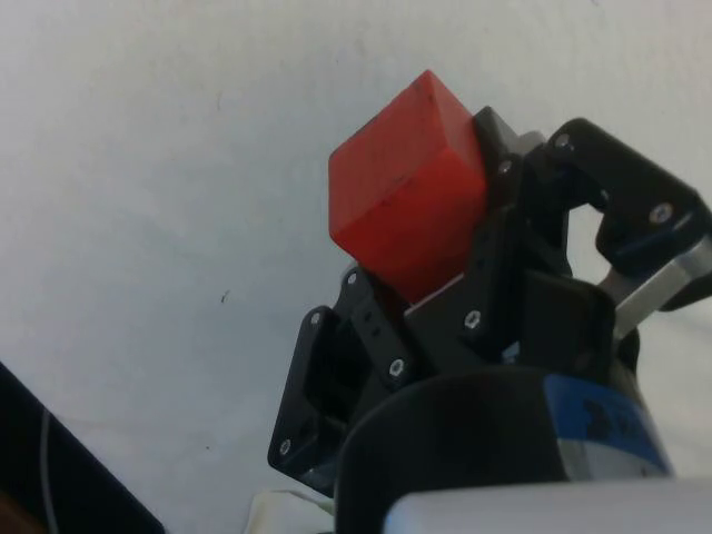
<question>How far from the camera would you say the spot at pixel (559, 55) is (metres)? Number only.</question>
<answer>0.408</answer>
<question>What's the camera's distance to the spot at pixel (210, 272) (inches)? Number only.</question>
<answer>21.1</answer>
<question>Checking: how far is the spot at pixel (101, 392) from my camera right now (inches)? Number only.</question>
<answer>25.2</answer>
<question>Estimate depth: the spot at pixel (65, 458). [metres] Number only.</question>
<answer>0.722</answer>
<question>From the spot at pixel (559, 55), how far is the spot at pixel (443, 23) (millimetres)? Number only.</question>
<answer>72</answer>
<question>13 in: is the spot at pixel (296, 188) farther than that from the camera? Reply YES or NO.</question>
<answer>YES</answer>
